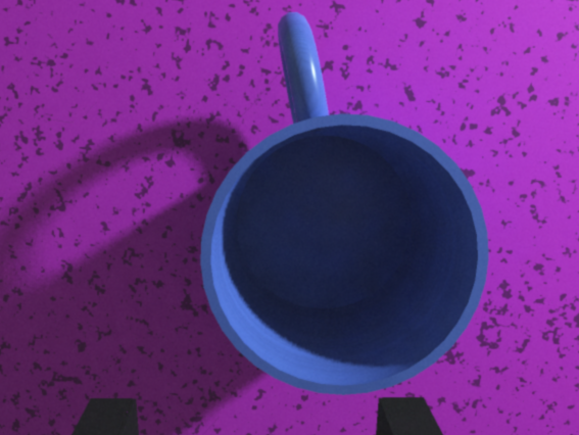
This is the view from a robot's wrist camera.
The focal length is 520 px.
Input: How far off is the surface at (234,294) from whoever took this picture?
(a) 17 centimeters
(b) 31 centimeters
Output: a
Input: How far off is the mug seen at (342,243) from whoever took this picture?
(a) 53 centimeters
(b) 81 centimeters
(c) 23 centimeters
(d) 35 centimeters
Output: c
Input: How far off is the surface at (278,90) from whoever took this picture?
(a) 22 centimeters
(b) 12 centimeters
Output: a
